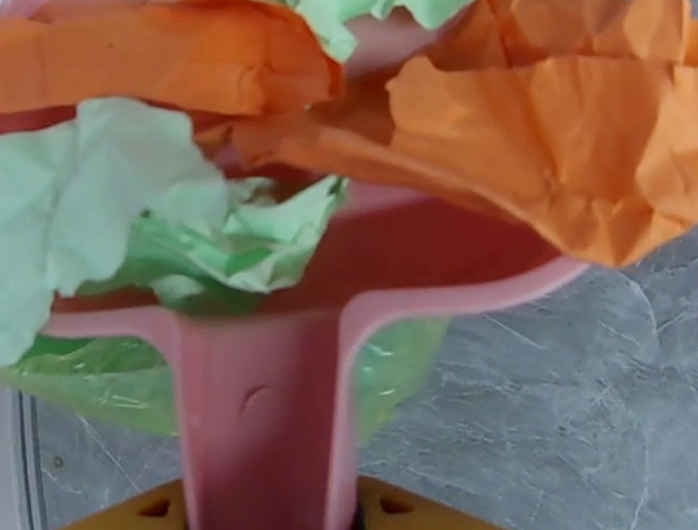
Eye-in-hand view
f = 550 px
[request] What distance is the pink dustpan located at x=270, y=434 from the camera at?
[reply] It's roughly 7.0 cm from the lens.
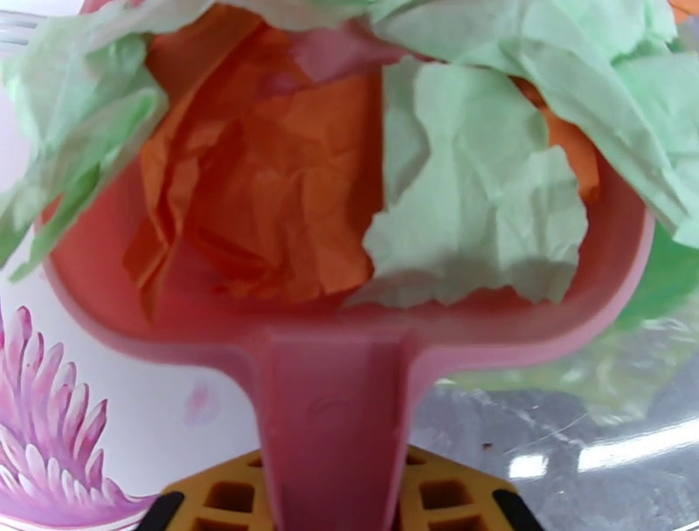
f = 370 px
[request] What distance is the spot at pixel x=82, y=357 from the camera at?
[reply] It's roughly 26.8 cm from the lens.
